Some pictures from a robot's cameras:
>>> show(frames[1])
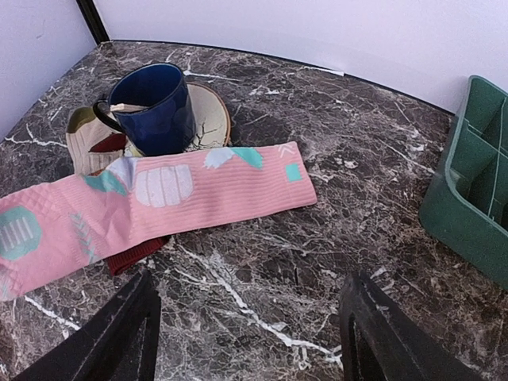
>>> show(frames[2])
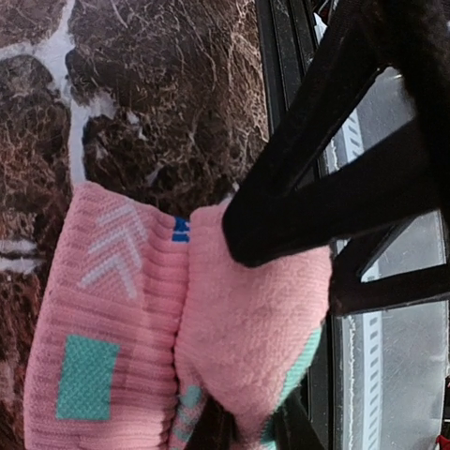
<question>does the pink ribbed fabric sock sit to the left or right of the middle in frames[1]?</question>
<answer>left</answer>
